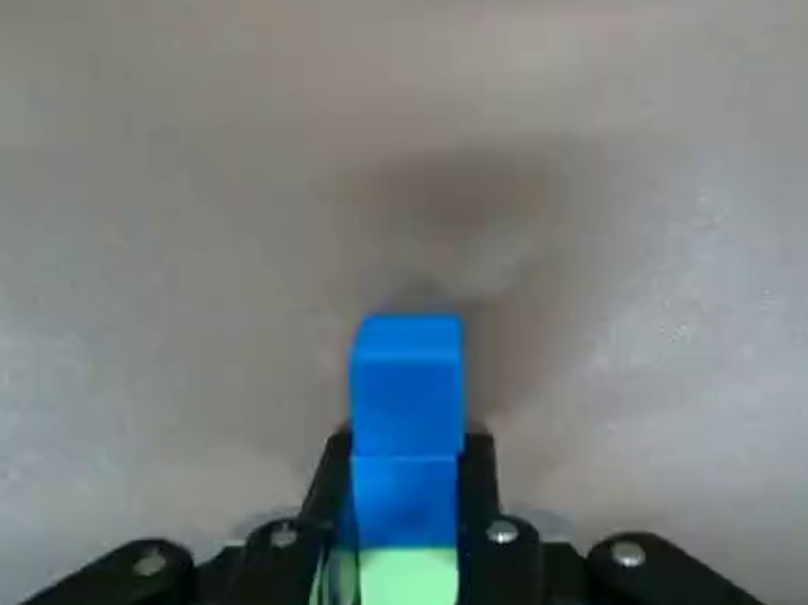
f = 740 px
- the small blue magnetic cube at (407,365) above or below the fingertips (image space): above
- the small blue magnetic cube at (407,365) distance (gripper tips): 3.4 cm
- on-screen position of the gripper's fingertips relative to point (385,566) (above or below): above
